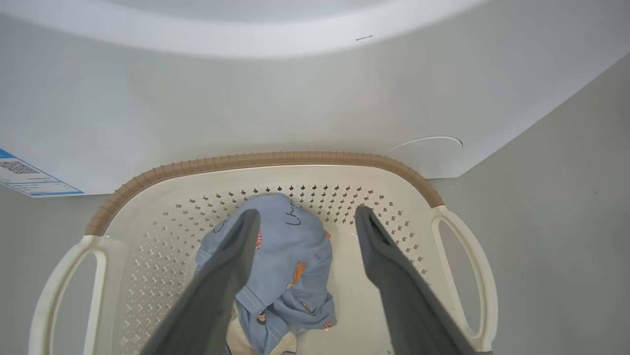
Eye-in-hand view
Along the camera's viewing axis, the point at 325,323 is 25.4 cm out.
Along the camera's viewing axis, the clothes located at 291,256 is 23.0 cm out.
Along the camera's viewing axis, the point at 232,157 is 20.9 cm out.
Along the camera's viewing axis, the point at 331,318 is 25.8 cm out.
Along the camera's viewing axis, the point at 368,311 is 28.0 cm out.
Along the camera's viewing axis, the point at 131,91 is 14.8 cm out.
